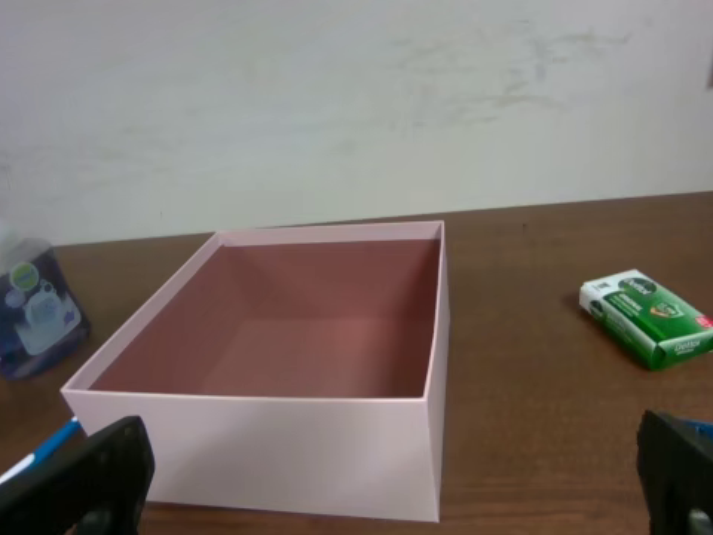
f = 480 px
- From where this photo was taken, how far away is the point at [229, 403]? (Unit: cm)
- 23.4 centimeters
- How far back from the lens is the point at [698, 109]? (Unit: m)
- 0.526 meters
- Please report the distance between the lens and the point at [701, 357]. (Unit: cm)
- 33.2 centimeters
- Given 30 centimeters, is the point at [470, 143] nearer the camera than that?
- no
